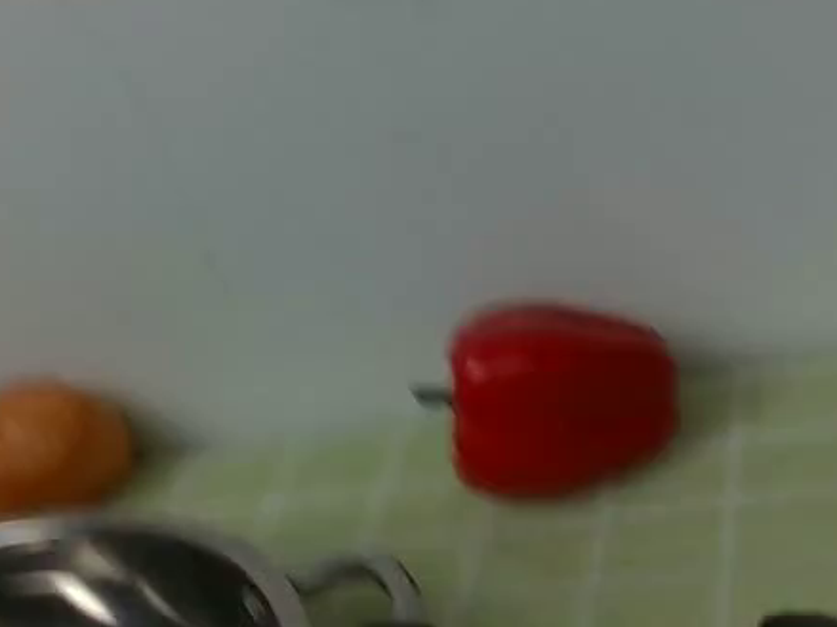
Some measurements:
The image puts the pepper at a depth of 63.3 cm.
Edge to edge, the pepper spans 8.8 cm.
